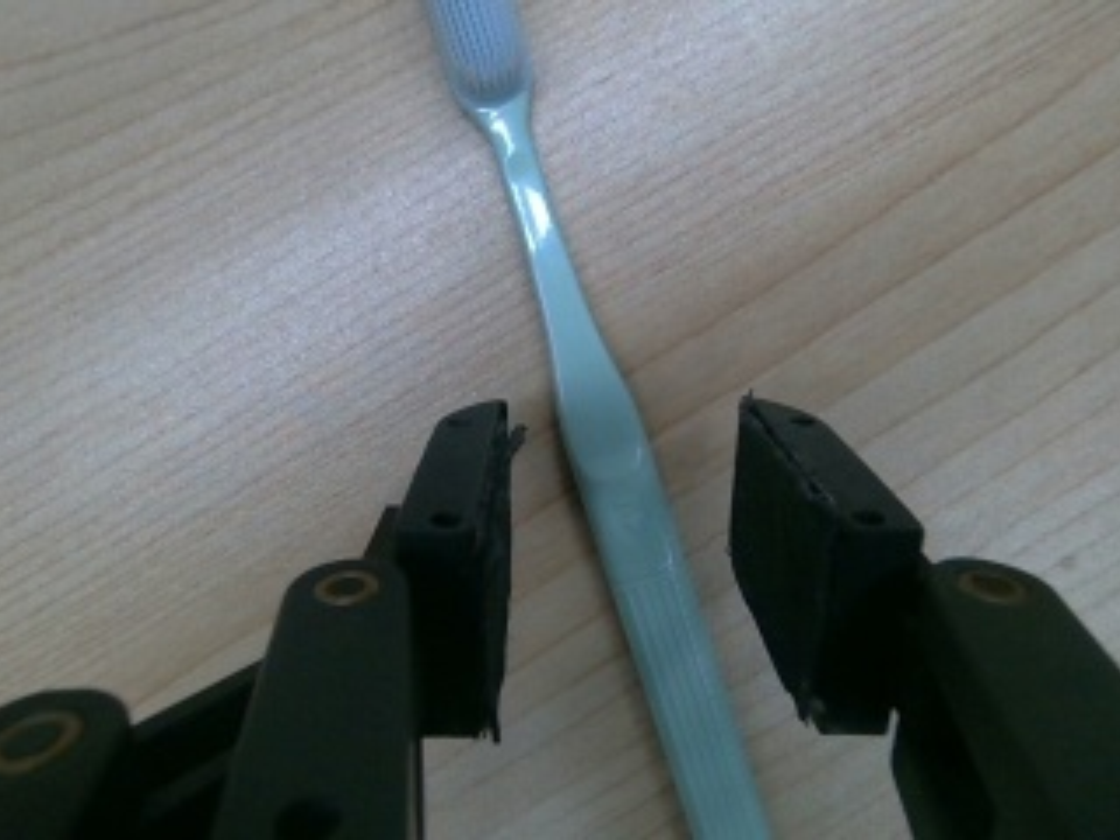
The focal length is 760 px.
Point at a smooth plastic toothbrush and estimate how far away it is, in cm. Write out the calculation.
Pixel: (575, 369)
Opposite edges: (560, 431), (634, 408)
Apparent size = √((634 - 560)² + (431 - 408)²) = 77 px
Actual size ≈ 1.2 cm
Distance = focal length × actual size / apparent size = 760 × 1.2 / 77 = 11.8 cm
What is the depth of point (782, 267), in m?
0.120
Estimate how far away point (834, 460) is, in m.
0.082
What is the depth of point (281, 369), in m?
0.121
